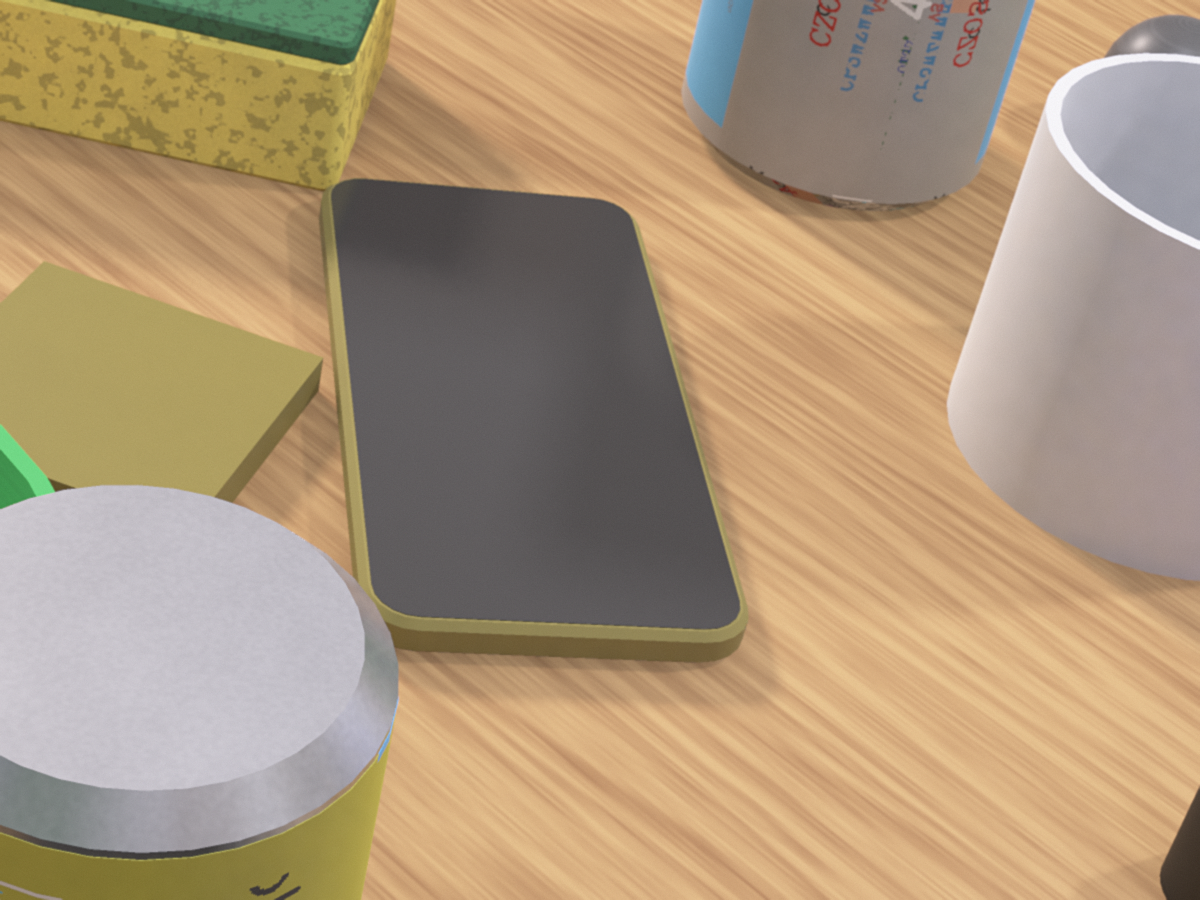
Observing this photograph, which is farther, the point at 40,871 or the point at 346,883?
the point at 346,883

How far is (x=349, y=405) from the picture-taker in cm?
48.7

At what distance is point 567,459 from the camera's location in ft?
1.59

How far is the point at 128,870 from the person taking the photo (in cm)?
22.3

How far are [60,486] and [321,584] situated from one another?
0.21m

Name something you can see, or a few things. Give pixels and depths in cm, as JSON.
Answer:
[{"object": "tile", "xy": [141, 388], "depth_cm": 47.8}]

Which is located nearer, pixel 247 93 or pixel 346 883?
pixel 346 883

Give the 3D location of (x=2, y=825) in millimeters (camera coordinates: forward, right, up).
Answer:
(222, -55, -35)

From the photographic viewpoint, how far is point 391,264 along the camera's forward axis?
53.1cm

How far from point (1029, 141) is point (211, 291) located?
24.3cm

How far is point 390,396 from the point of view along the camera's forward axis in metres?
0.49

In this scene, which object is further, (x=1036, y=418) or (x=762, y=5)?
(x=762, y=5)

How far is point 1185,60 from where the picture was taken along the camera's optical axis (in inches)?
20.89

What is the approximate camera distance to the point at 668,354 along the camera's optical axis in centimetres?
52.3

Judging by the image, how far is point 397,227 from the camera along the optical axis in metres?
0.54

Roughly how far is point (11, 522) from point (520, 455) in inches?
9.44

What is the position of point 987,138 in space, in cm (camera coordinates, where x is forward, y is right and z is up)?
(61.1, 9.8, 7.9)

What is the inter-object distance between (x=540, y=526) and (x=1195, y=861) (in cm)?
13.7
